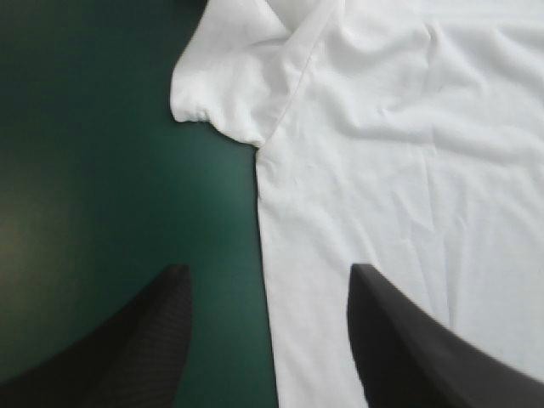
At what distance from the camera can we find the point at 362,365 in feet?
0.346

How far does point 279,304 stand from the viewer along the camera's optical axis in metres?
0.292

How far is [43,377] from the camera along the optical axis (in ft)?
0.216

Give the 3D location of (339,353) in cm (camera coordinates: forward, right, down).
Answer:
(29.6, 5.0, 11.9)

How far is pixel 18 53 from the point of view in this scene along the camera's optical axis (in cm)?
26.5

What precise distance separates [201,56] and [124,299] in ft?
0.552

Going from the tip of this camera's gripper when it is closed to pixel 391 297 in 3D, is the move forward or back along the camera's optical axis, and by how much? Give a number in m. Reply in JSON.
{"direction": "back", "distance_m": 0.024}

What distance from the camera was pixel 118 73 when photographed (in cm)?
27.5

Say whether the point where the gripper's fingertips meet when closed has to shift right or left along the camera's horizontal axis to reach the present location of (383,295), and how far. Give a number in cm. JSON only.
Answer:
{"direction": "right", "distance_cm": 2.5}

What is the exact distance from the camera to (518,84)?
0.326 metres

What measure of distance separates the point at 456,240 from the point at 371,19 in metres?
0.175

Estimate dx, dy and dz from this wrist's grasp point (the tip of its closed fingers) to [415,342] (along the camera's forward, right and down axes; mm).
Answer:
(-42, 25, -2)

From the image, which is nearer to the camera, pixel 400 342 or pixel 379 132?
pixel 400 342

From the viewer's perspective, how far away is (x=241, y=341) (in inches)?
11.32

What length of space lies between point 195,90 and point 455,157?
0.196 metres

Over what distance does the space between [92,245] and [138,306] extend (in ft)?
0.653

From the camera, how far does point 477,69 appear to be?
12.62 inches

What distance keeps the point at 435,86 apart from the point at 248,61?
140 millimetres

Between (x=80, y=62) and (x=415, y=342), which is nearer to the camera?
(x=415, y=342)

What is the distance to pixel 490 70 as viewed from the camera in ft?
1.058

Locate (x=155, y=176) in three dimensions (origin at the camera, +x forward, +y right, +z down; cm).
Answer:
(27.8, -7.4, -0.4)

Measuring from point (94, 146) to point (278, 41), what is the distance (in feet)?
0.463

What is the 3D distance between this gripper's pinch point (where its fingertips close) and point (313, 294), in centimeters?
18.4

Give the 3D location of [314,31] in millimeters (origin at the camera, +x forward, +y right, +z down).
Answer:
(294, 32, -106)

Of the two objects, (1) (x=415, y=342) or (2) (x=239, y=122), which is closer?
(1) (x=415, y=342)
